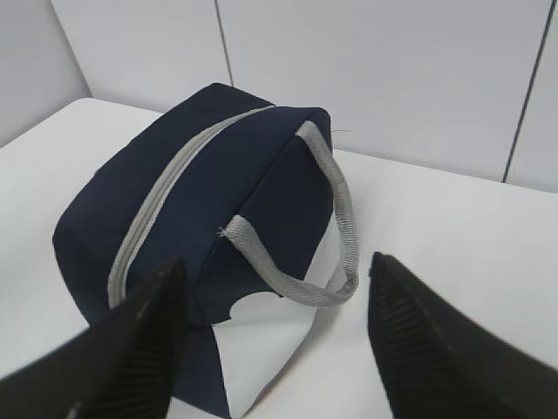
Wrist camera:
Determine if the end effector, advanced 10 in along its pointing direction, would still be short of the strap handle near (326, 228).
no
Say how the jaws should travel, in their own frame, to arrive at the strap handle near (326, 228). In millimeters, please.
44 mm right; 98 mm down; 208 mm forward
